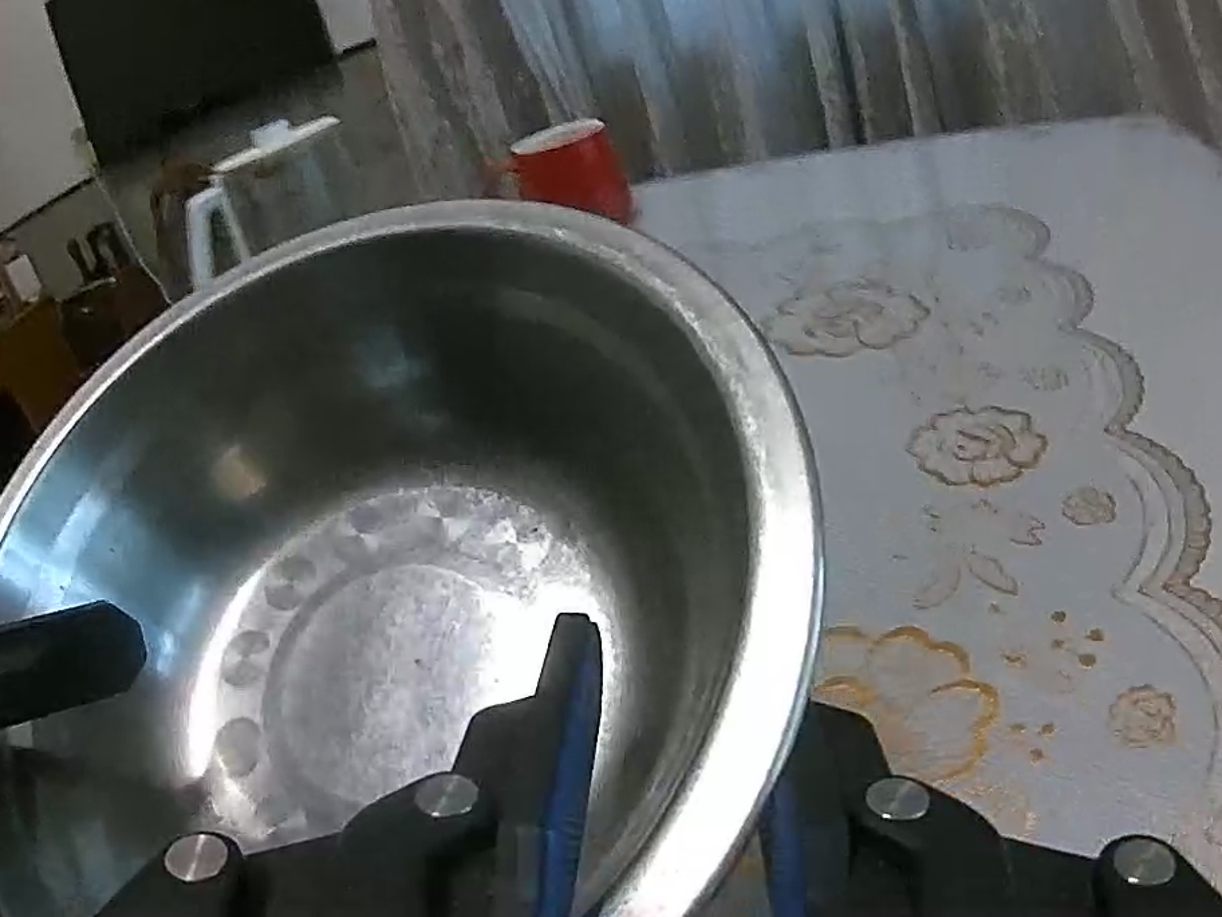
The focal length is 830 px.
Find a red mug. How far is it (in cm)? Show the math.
Location: (570, 162)
Edge pixels: (511, 146), (624, 175)
Span in the image = sqrt((624 - 511)^2 + (175 - 146)^2) = 117 px
Physical span ≈ 9.6 cm
Depth = focal length * physical span / span in the image = 830 * 9.6 / 117 = 68.1 cm
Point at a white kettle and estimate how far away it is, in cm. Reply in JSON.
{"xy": [287, 181], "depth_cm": 61.1}
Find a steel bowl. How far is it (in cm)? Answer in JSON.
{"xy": [414, 435], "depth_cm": 18.3}
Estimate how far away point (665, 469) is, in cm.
14.6
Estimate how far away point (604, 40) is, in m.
1.683
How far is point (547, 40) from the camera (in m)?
1.706
